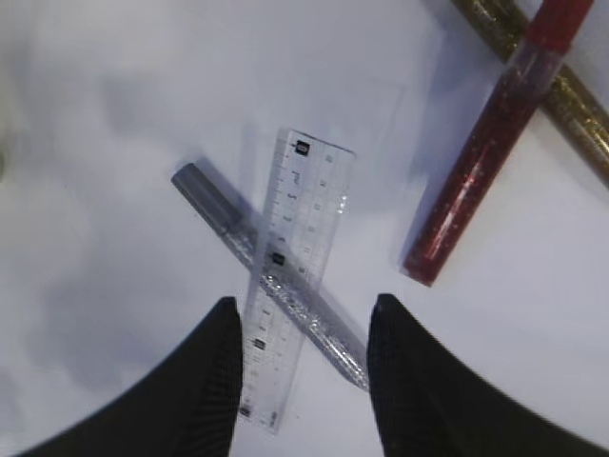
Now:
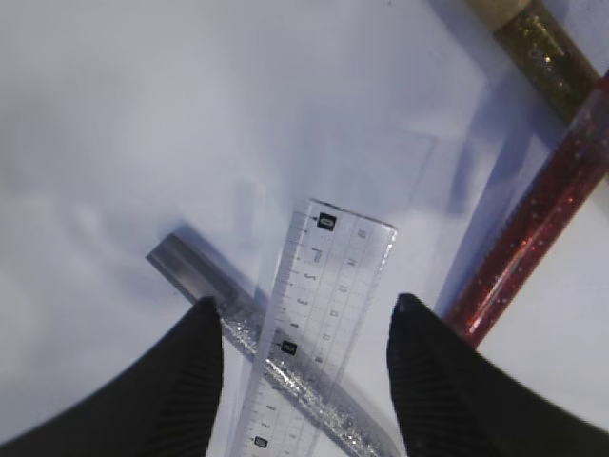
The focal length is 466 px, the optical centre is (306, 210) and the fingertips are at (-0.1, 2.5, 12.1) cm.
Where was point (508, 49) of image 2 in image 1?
[457, 5]
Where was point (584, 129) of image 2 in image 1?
[514, 70]
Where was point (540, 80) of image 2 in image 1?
[483, 31]
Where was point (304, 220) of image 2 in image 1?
[285, 146]
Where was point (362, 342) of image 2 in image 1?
[336, 257]
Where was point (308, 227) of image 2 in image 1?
[288, 153]
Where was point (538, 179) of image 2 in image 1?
[480, 118]
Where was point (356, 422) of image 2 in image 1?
[337, 333]
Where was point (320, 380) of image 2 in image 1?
[303, 289]
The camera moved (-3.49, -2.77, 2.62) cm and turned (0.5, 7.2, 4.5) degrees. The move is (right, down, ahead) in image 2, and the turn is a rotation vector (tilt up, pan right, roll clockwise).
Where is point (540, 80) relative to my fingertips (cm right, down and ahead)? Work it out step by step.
Same point in image 1: (483, 31)
Lens distortion: small
Corrected for the turn = (483, 31) rotated by (-0.5, -7.2, -4.5) degrees = (405, 32)
Shift in x = 405 - 540 = -135 px
Pixels from centre = 405 - 306 = 99 px
Depth = (focal length * move right - pixels from centre * move ahead) / shift = (466 * (-3.49) - 99 * 2.62) / (-135) = (-1626.34 - 259.38) / (-135) = -1885.72 / (-135) = 14.0 cm
Right of the camera = (x - centre x) * depth / focal length = (540 - 306) * 14.0 / 466 = 7.0 cm
Down from the camera = (y - centre y) * depth / focal length = (80 - 210) * 14.0 / 466 = -3.9 cm
From the fingertips = (right, down, depth) - fingertips = (7.0, -3.9, 14.0) - (-0.1, 2.5, 12.1) = (7.1, -6.4, 1.9) cm
Would closing now pinch that exact spot? no
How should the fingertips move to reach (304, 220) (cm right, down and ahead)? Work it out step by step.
Same point in image 1: (285, 146)
Lens distortion: small
Corrected for the turn = (285, 146) rotated by (-0.5, -7.2, -4.5) degrees = (221, 153)
Shift in x = 221 - 304 = -83 px
Pixels from centre = 221 - 306 = -85 px
Depth = (focal length * move right - pixels from centre * move ahead) / shift = (466 * (-3.49) - (-85) * 2.62) / (-83) = (-1626.34 - (-222.7)) / (-83) = -1403.64 / (-83) = 16.9 cm
Right of the camera = (x - centre x) * depth / focal length = (304 - 306) * 16.9 / 466 = -0.1 cm
Down from the camera = (y - centre y) * depth / focal length = (220 - 210) * 16.9 / 466 = 0.4 cm
From the fingertips = (right, down, depth) - fingertips = (-0.1, 0.4, 16.9) - (-0.1, 2.5, 12.1) = (0.0, -2.1, 4.8) cm
Would closing now pinch that exact spot? no
